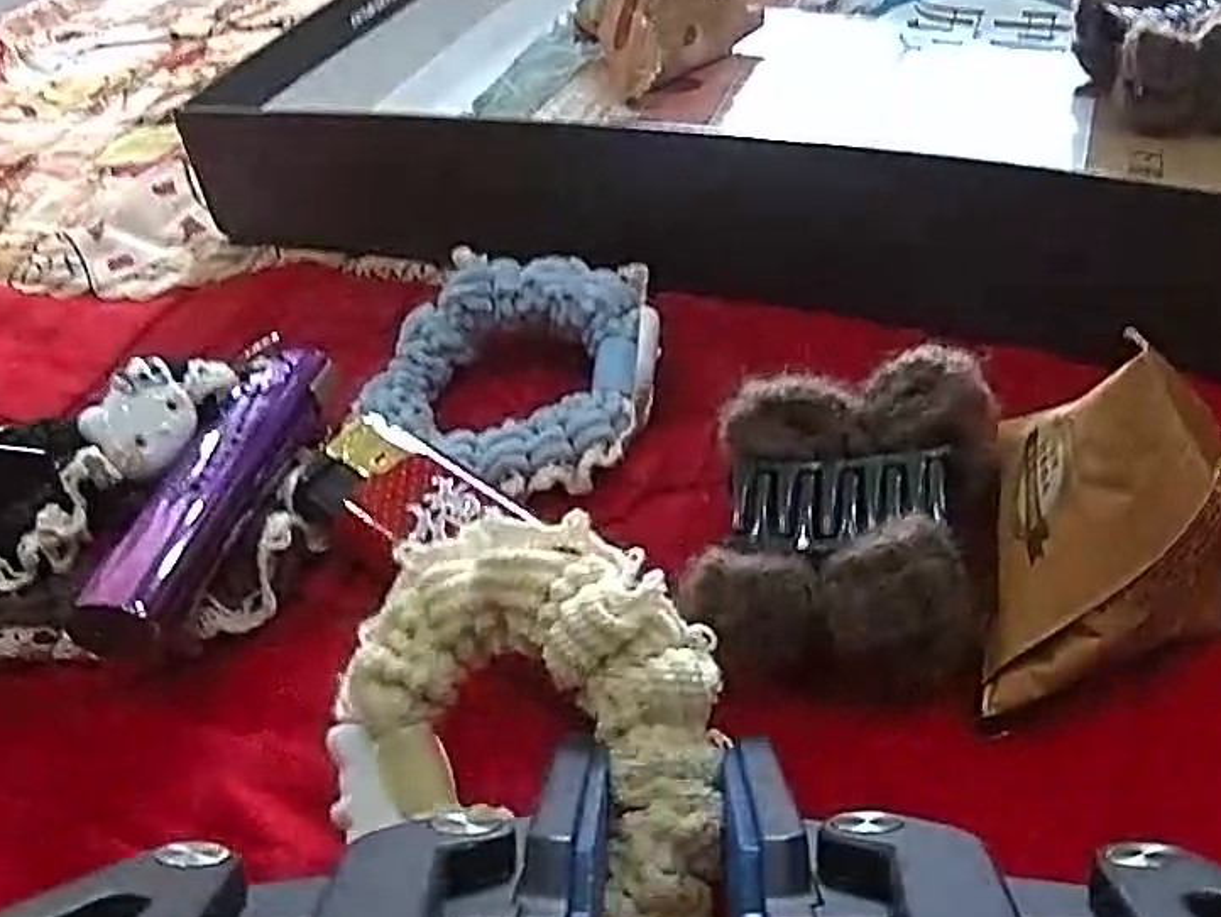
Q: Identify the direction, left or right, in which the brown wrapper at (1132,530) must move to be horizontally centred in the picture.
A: left
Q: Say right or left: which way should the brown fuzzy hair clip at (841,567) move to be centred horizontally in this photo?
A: left
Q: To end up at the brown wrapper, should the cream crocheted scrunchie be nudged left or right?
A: right
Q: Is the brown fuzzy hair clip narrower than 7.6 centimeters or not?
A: yes
